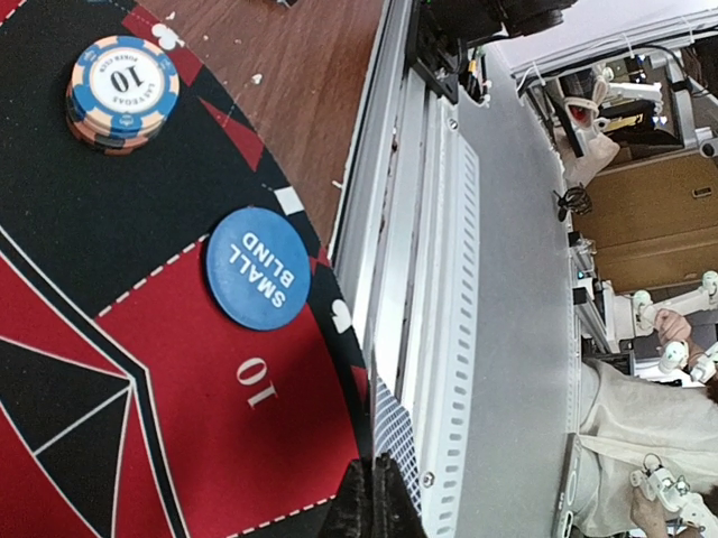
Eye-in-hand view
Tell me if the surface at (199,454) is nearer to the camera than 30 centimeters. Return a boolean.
True
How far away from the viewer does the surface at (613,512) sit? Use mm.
643 millimeters
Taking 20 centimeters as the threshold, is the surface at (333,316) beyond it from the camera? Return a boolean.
False
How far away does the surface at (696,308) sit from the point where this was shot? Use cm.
68.6 centimeters
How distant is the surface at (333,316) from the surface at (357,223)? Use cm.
5.6 centimeters
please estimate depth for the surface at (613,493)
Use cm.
65.4 centimeters
